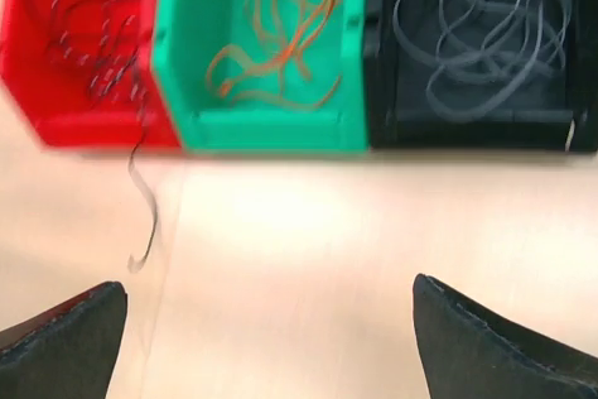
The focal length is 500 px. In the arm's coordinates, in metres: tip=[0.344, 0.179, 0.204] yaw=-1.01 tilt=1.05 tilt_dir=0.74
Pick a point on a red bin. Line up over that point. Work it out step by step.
Red bin: pixel (73, 51)
Spot straight below the gripper: (360, 294)
Gap right in the image ≈ -0.206 m
Gap up in the image ≈ 0.185 m
Image right, in the arm's axes = (cos(yaw), sin(yaw)) = (cos(-1.01), sin(-1.01)) = (0.532, -0.847)
Image up, in the arm's axes = (-sin(yaw), cos(yaw)) = (0.847, 0.532)
Move = gap right × image right + gap up × image up = -0.206 × (0.532, -0.847) + 0.185 × (0.847, 0.532) = (0.047, 0.273) m
New position = tip + move = (0.344, 0.179) + (0.047, 0.273) = (0.391, 0.452) m
Length of the move = √(0.047² + 0.273²) = 0.277 m
Lined up before the move (within 0.02 m)? 0.277 ≥ 0.02, so no
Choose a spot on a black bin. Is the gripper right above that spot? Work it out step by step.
Black bin: pixel (553, 114)
Spot straight below the gripper: (360, 294)
Gap right in the image ≈ 0.109 m
Gap up in the image ≈ 0.089 m
Image right, in the arm's axes = (cos(yaw), sin(yaw)) = (cos(-1.01), sin(-1.01)) = (0.532, -0.847)
Image up, in the arm's axes = (-sin(yaw), cos(yaw)) = (0.847, 0.532)
Move = gap right × image right + gap up × image up = 0.109 × (0.532, -0.847) + 0.089 × (0.847, 0.532) = (0.133, -0.045) m
New position = tip + move = (0.344, 0.179) + (0.133, -0.045) = (0.477, 0.134) m
Length of the move = √(0.133² + (-0.045)²) = 0.140 m
Lined up (within 0.02 m)? 0.140 ≥ 0.02, so no
